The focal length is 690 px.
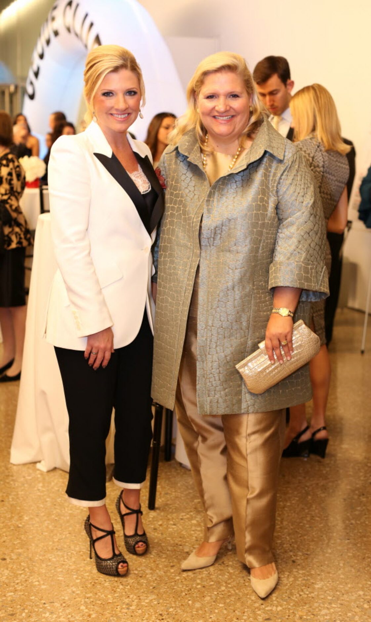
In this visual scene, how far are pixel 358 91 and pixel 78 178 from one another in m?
4.55

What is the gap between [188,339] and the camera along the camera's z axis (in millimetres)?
2076

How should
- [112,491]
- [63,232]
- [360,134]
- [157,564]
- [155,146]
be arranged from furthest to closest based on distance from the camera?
[360,134] > [155,146] > [112,491] > [157,564] > [63,232]

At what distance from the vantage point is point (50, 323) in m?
2.04

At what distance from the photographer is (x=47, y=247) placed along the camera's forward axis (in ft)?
9.00

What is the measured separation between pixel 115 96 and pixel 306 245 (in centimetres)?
67

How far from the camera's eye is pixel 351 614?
6.49 feet

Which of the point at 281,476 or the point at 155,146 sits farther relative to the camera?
the point at 155,146

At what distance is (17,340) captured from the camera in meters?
4.31

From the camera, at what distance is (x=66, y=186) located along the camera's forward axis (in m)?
1.88

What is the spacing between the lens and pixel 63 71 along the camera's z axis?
28.4ft

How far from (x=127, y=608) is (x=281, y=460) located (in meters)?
1.26

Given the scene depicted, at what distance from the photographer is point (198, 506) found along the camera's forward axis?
265cm

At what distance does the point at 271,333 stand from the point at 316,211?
36 cm

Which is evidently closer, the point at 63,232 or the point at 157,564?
the point at 63,232

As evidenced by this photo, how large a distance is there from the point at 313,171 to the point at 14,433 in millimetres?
1721

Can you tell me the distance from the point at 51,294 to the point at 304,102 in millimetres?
1530

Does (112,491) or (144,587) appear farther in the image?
(112,491)

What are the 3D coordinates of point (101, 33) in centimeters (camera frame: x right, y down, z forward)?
(-82, -267, 670)

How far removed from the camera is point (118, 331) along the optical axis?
6.66ft

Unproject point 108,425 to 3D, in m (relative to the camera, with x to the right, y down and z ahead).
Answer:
(-0.24, 0.35, 2.13)

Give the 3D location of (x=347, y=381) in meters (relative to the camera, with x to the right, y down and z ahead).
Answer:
(0.99, 0.43, 4.24)

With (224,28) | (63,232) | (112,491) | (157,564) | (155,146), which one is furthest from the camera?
(224,28)
